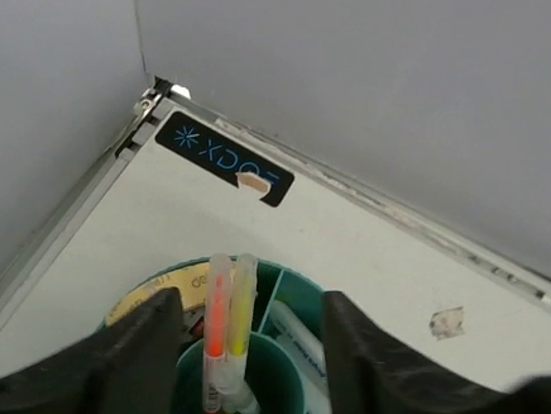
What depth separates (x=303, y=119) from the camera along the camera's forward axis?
38.9 cm

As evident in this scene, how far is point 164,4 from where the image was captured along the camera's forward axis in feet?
1.15

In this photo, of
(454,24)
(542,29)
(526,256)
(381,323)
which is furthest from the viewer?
(526,256)

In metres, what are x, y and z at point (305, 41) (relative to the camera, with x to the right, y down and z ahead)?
(0.019, -0.104, 0.323)

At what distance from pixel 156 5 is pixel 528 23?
0.779 ft

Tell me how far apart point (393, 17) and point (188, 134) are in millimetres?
183

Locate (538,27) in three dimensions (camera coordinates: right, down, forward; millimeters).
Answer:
(127, -86, 247)

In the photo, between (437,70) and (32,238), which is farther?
(32,238)

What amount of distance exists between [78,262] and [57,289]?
23mm

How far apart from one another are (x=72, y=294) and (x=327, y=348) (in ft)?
0.84

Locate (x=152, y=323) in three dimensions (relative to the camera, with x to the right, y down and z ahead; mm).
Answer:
(-28, 27, 112)

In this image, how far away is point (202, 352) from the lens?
0.21m

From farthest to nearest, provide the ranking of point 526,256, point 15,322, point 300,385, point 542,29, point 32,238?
point 526,256 → point 32,238 → point 15,322 → point 542,29 → point 300,385

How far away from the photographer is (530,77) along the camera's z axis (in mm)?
272

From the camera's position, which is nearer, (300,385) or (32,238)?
(300,385)

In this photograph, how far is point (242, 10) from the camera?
325 millimetres

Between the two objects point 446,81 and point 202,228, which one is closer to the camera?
point 446,81

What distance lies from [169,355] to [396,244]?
0.927ft

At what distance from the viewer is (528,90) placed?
0.915 feet

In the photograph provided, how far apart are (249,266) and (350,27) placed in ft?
0.58

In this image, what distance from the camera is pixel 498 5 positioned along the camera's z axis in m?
0.25

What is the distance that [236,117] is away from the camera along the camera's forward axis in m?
0.42

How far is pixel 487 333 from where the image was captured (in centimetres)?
36.5
